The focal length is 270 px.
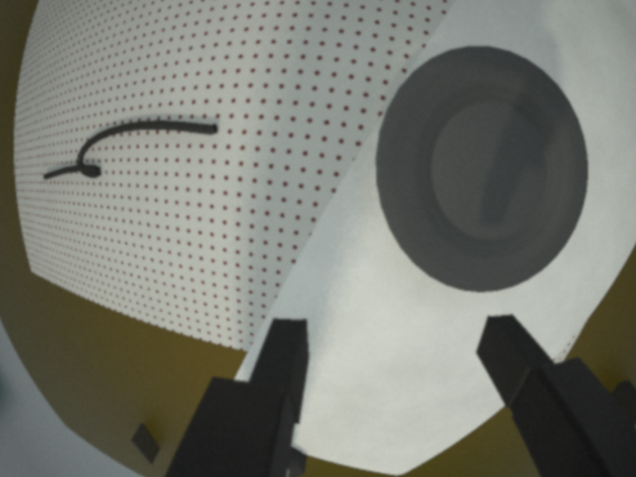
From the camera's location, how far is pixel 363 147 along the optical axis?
14.6 cm

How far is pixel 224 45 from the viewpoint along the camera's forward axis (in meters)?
0.14

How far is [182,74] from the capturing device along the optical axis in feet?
0.47

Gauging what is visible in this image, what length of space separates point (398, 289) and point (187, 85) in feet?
0.64

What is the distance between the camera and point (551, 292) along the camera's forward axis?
0.16 m

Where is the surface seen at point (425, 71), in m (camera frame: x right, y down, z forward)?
(0.054, -0.088, 0.115)

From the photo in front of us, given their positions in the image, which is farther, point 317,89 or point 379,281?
point 379,281

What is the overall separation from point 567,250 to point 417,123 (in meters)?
0.15

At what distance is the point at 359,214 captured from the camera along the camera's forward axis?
15.9cm

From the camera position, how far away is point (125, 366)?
125.1cm

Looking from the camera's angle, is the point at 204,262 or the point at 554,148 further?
the point at 204,262

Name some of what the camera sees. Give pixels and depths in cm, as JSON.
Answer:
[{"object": "plate", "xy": [480, 168], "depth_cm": 13.6}]

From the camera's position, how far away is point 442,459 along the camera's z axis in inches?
48.43

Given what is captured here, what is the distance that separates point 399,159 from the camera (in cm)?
13.4

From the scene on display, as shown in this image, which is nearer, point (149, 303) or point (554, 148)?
point (554, 148)

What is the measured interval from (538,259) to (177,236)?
25.4cm

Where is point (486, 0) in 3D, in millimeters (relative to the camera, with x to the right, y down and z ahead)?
(102, -156, 102)

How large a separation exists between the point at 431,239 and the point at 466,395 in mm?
173
